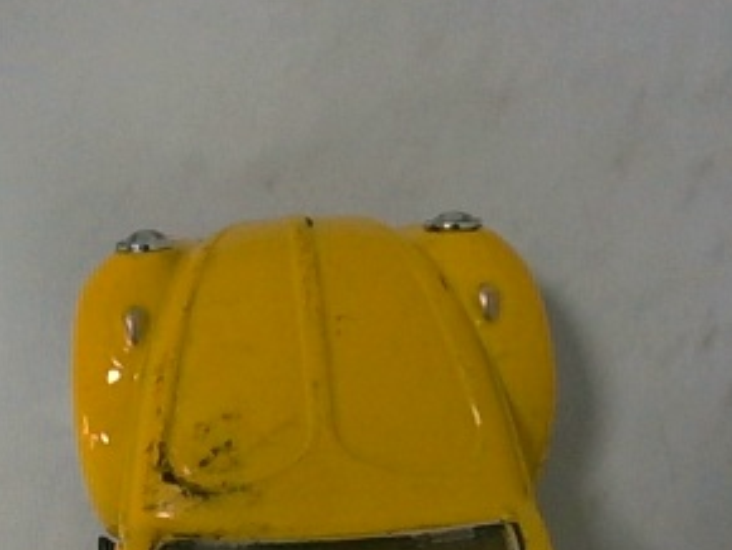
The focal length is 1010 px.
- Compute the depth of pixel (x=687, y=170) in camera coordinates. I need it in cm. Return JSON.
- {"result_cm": 13.3}
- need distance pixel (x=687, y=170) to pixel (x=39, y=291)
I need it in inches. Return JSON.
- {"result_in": 3.2}
